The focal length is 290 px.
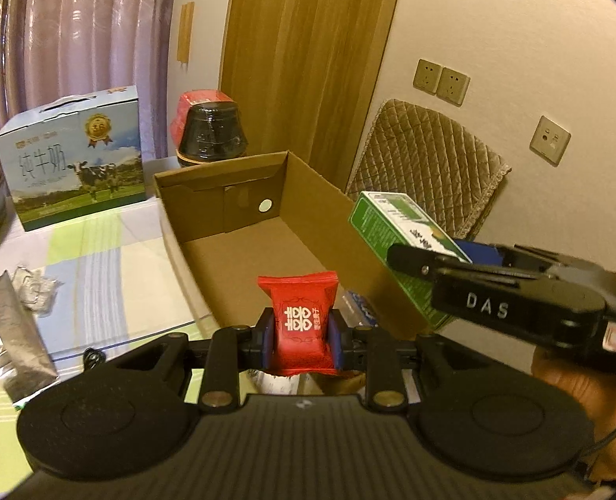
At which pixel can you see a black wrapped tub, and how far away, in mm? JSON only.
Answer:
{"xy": [213, 131], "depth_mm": 440}

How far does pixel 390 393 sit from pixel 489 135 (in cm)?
77.7

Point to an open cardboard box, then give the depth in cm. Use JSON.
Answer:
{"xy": [246, 213], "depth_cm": 46.4}

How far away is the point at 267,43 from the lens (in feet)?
1.86

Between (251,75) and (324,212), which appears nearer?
(324,212)

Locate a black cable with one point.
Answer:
(92,358)

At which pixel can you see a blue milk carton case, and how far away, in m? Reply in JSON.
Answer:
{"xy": [73, 159], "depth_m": 0.355}

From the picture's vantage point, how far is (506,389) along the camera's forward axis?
5.6 centimetres

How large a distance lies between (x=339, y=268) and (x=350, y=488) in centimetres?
38.1

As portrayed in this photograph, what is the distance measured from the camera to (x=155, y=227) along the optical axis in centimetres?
43.9

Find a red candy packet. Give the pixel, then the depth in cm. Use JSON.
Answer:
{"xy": [298, 316], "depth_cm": 14.0}

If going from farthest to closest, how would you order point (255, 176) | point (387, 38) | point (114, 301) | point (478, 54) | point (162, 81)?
point (162, 81)
point (387, 38)
point (478, 54)
point (255, 176)
point (114, 301)

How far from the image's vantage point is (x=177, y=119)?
0.48 meters

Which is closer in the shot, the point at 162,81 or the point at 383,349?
the point at 383,349

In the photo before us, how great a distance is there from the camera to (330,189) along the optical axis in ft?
1.24

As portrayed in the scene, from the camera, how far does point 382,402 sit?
2.39 inches

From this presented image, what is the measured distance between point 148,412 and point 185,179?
1.182 feet

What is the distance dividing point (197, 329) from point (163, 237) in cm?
14.9

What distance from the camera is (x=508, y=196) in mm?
615

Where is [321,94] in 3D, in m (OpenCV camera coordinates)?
(0.040, -0.444, 0.763)

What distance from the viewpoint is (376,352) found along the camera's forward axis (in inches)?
3.41

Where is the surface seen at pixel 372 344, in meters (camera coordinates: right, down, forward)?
(0.022, 0.031, 0.093)

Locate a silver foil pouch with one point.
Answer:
(17, 344)
